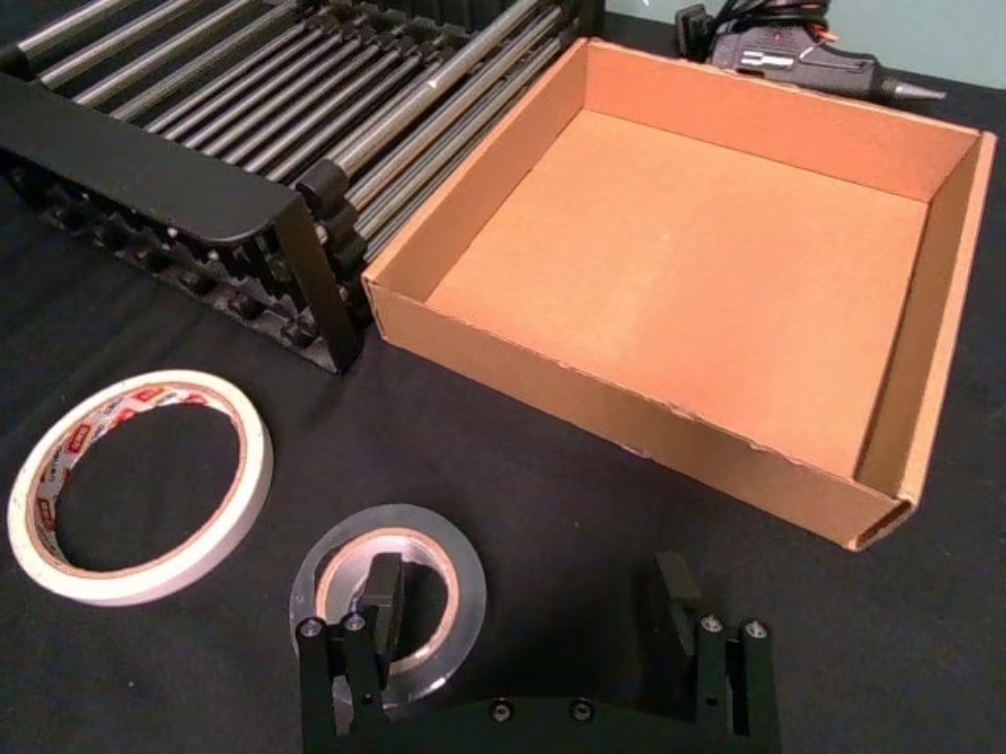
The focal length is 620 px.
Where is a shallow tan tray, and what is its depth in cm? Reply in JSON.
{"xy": [692, 261], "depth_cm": 28.7}
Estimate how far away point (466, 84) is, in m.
0.275
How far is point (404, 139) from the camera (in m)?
0.251
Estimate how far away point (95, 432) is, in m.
0.247
